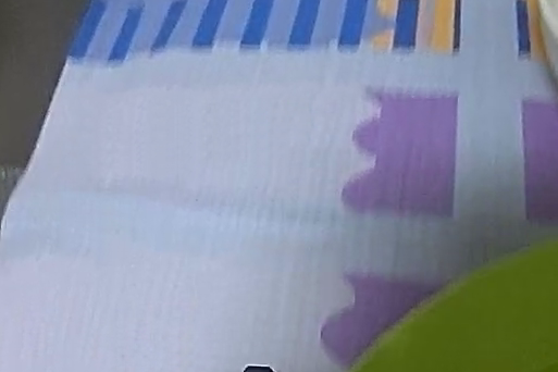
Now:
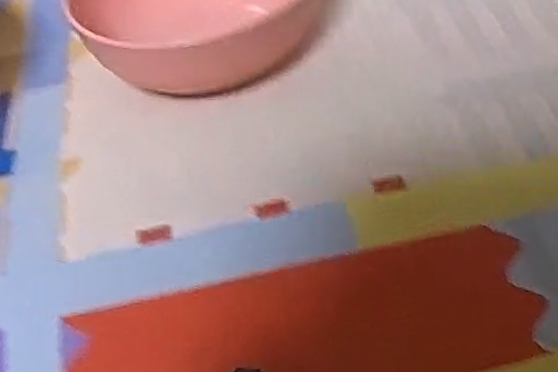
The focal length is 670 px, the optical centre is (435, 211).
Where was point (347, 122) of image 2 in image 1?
out of view
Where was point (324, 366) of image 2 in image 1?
out of view
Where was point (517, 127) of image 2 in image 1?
out of view
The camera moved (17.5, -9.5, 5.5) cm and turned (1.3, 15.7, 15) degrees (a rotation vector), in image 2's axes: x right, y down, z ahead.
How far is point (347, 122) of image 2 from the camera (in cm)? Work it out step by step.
In image 1: out of view, so can't triangulate
Depth ~ 29.1 cm
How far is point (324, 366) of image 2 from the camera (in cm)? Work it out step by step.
In image 1: out of view, so can't triangulate
Depth ~ 22.4 cm
